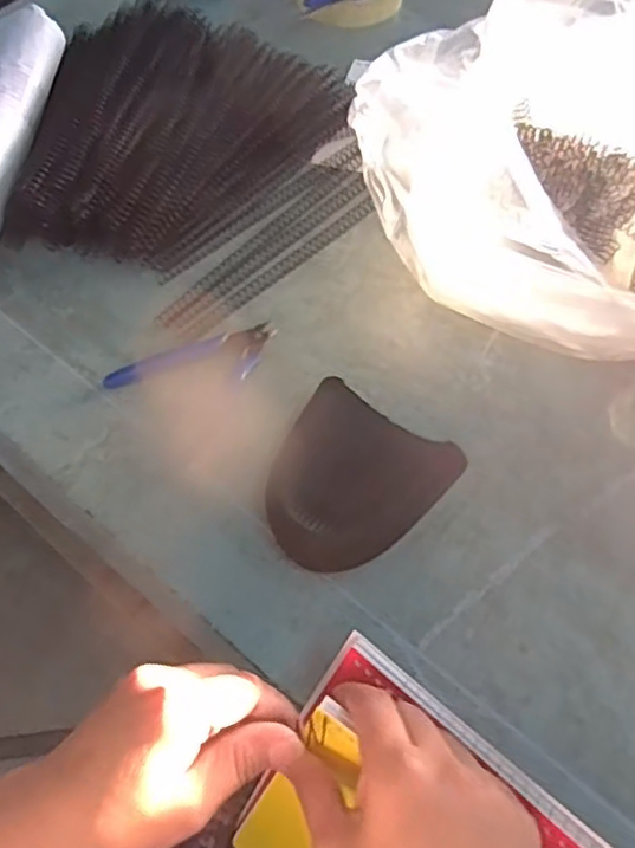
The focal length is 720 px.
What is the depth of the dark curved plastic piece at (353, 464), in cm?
42.8
